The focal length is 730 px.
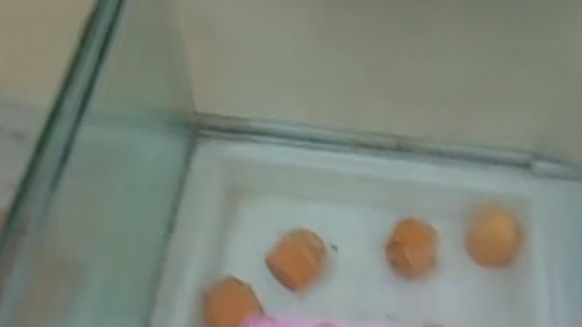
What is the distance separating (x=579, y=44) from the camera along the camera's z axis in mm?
806

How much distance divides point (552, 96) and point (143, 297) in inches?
20.89

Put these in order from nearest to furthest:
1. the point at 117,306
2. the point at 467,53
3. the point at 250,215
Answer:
1. the point at 117,306
2. the point at 250,215
3. the point at 467,53

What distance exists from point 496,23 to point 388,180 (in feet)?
0.772

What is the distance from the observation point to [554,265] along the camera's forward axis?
784mm

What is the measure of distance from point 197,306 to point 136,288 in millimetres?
81

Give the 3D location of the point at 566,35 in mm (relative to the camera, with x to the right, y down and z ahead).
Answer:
(315, -146, 815)

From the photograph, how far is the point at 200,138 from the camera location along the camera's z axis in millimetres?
903

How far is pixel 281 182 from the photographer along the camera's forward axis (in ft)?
2.825

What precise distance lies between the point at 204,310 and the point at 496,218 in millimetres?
337

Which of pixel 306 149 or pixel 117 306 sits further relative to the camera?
pixel 306 149

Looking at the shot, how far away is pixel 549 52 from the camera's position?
33.28 inches

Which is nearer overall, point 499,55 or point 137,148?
point 137,148

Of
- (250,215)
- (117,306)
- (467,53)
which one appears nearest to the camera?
(117,306)

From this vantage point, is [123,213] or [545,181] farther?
[545,181]

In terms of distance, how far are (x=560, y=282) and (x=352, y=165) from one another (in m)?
0.275

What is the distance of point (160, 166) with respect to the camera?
0.831 metres

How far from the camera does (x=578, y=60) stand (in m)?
0.815

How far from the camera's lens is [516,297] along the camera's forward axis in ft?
2.576

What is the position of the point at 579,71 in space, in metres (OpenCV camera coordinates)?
(0.331, -0.105, 0.820)

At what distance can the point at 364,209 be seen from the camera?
2.844 ft

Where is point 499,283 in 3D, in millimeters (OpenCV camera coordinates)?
(231, 132, 799)

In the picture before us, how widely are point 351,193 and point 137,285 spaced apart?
0.877 ft
